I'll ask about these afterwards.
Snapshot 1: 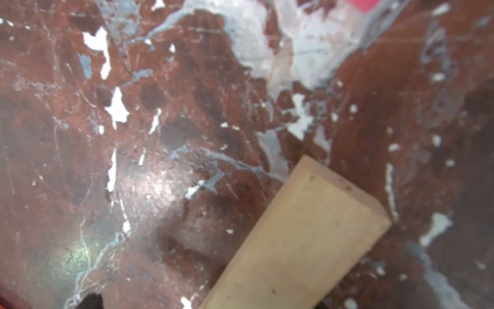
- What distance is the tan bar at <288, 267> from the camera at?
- About 8.3 centimeters
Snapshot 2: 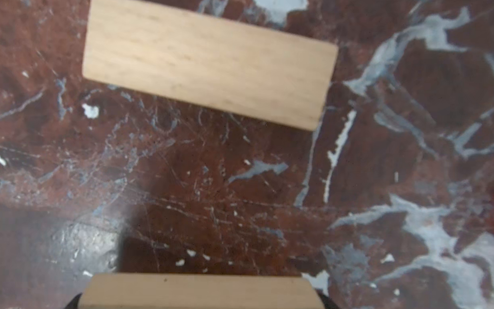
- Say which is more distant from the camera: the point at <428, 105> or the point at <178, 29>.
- The point at <428, 105>
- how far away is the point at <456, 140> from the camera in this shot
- About 11.1 centimeters
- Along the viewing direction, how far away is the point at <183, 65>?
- About 8.0 centimeters
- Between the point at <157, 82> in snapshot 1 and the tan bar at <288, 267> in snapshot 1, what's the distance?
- About 7.0 centimeters
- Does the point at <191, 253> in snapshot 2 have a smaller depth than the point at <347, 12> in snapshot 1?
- No
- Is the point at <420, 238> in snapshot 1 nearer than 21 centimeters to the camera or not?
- Yes
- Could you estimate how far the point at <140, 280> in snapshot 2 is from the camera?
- About 8.6 centimeters
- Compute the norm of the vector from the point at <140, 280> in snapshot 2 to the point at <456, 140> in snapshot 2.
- About 11.9 centimeters
